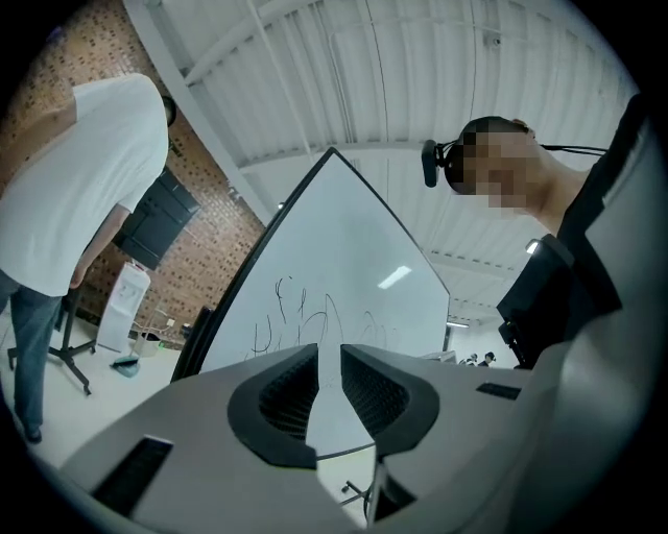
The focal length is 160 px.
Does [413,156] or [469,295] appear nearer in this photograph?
[413,156]

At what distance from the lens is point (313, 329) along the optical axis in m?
0.33

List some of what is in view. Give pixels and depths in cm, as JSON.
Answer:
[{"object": "scribbled whiteboard", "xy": [344, 304], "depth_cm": 39.6}]

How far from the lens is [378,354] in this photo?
0.291 ft

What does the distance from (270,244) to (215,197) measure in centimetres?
231.9

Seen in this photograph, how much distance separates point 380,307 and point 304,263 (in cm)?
29.1

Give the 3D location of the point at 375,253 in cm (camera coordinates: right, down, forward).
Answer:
(14.0, -3.8, 50.3)

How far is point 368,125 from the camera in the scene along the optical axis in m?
1.20

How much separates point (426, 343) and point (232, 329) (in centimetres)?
84.0

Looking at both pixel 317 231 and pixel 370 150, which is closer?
pixel 317 231

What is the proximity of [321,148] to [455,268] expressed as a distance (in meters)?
2.76

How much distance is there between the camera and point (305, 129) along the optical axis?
140.6 cm

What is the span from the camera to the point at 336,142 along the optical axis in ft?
4.77

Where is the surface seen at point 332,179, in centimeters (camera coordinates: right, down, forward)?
(0.0, -25.5, 43.3)

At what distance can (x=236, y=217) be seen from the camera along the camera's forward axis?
219.6 cm

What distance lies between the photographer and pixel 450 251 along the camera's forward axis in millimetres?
2264

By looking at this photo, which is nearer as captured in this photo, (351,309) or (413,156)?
(351,309)

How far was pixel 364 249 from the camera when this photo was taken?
473 mm
